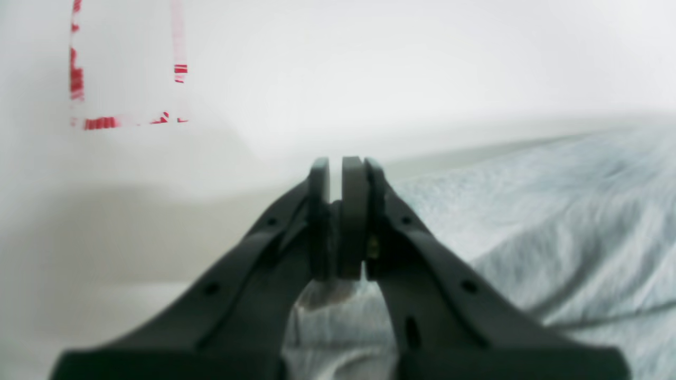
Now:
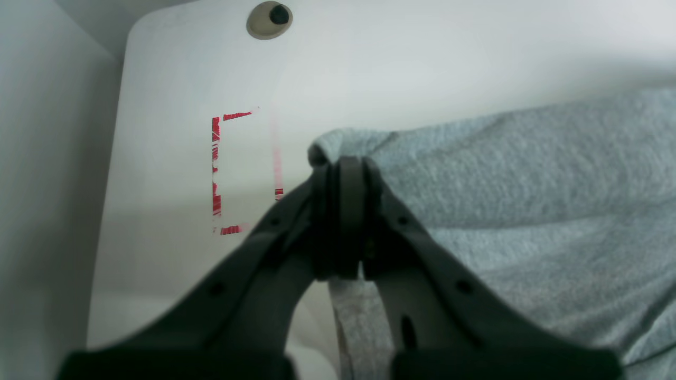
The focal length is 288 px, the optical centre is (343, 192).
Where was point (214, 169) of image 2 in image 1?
[74, 27]
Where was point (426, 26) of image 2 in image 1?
out of view
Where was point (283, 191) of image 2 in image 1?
[186, 68]
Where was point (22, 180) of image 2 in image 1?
out of view
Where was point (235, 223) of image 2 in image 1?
[108, 113]
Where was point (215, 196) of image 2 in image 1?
[74, 69]
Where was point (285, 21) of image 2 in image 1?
out of view
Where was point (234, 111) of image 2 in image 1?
out of view
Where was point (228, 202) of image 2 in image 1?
[96, 81]
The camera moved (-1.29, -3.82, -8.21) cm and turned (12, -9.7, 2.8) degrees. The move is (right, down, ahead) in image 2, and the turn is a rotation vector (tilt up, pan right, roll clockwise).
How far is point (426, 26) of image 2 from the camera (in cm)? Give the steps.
Match in image 1: out of view, so can't triangulate
Depth ≈ 36.9 cm
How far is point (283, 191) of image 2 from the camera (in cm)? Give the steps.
Match in image 1: (186, 68)
Lens distortion: small
With the camera's turn undone = (186, 68) rotated by (-12, 9.7, -2.8) degrees = (248, 146)
Parallax in y = 146 - 191 = -45 px
Pixels from centre = 146 - 192 = -46 px
Depth = (focal length * move down - pixels from centre * move ahead) / parallax = (288 * (-3.82) - (-46) * (-8.21)) / (-45) = (-1100.16 - 377.66) / (-45) = -1477.82 / (-45) = 32.8 cm
